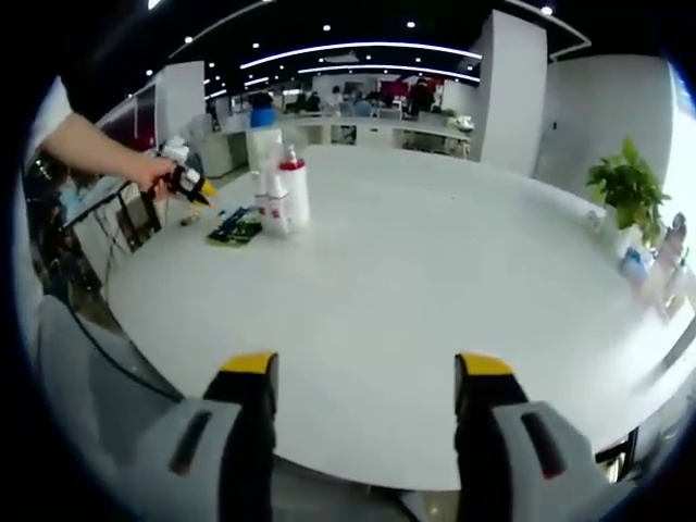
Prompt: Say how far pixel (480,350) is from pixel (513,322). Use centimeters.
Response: I get 7.5 cm.

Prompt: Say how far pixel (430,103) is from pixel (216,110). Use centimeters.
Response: I get 429.8 cm.

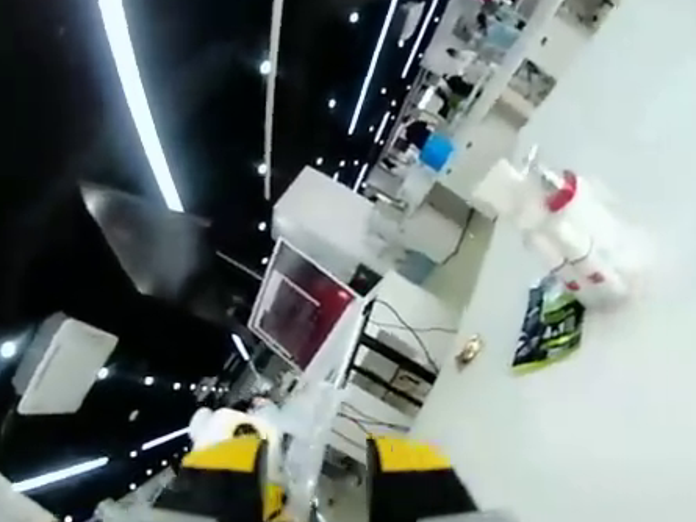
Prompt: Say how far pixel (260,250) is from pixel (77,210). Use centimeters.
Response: I get 336.2 cm.

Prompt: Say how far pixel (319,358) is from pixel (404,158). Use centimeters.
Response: I get 462.1 cm.

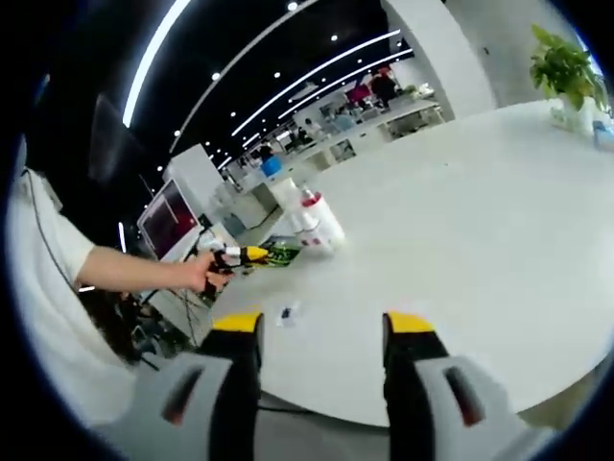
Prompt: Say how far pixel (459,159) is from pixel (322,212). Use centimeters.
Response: I get 43.7 cm.

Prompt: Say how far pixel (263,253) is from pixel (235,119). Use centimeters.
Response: I get 514.0 cm.

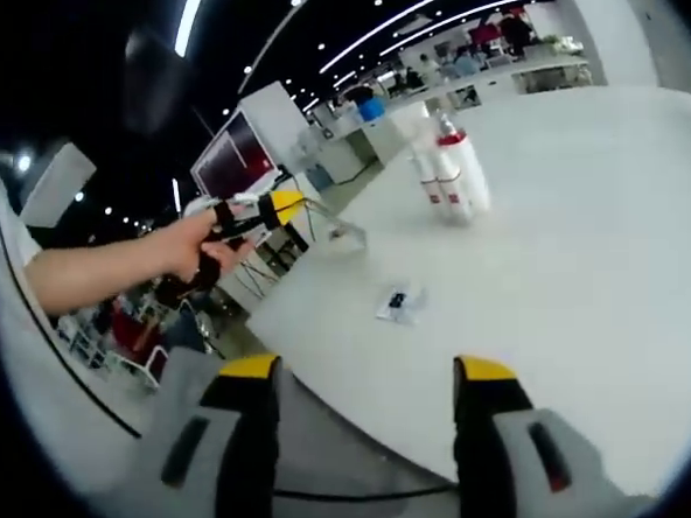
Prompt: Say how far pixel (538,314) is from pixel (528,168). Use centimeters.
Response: I get 30.3 cm.

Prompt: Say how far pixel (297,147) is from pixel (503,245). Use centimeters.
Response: I get 444.0 cm.

